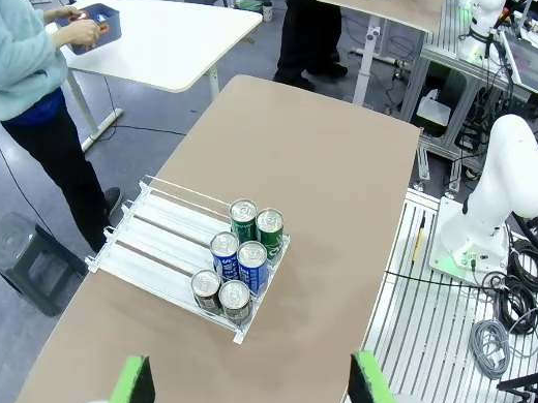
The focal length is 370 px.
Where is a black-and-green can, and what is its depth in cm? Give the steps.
Position in the image: (269, 218)
Endpoints: (257, 234), (282, 234)
Size in pixels = 282 - 257 = 25 px
Physical size ≈ 4.6 cm
Depth = focal length · physical size / size in pixels = 370 · 4.6 / 25 = 68.1 cm
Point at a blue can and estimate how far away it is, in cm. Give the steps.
Position in the image: (253, 267)
Endpoints: (239, 269), (267, 266)
Size in pixels = √((267 - 239)² + (269 - 266)²) = 28 px
Physical size ≈ 4.8 cm
Depth = focal length · physical size / size in pixels = 370 · 4.8 / 28 = 63.4 cm
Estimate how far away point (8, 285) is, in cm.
173.1
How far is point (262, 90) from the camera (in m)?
1.058
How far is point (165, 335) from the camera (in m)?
0.713
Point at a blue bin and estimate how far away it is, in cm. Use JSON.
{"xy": [113, 30], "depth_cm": 120.3}
